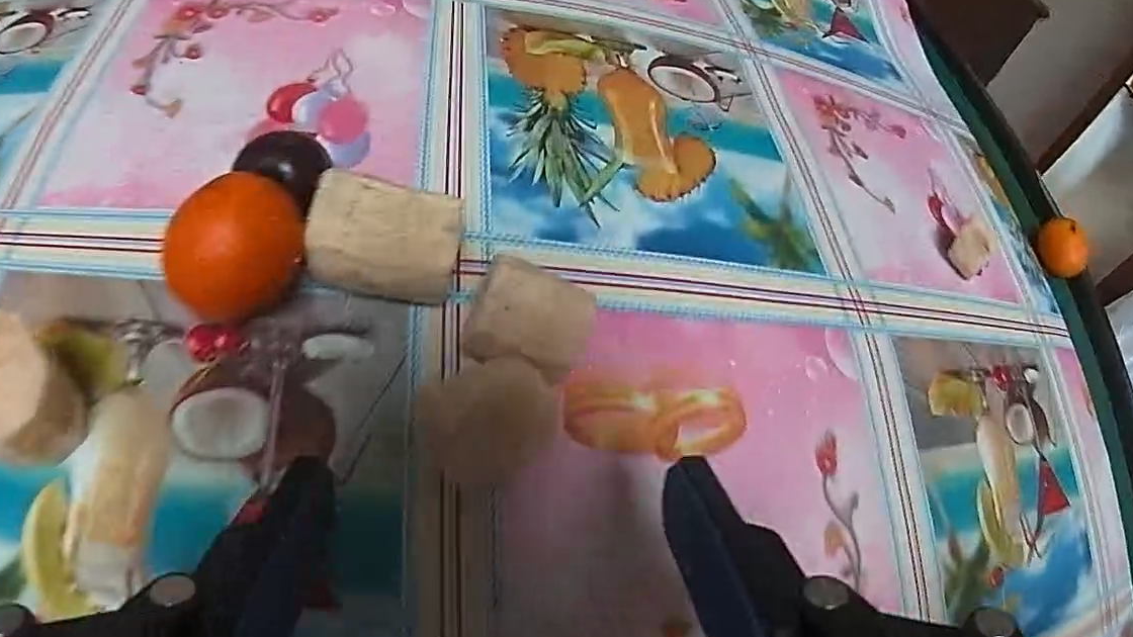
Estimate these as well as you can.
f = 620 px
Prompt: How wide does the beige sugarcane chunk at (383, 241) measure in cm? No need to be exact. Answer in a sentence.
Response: My estimate is 4 cm.

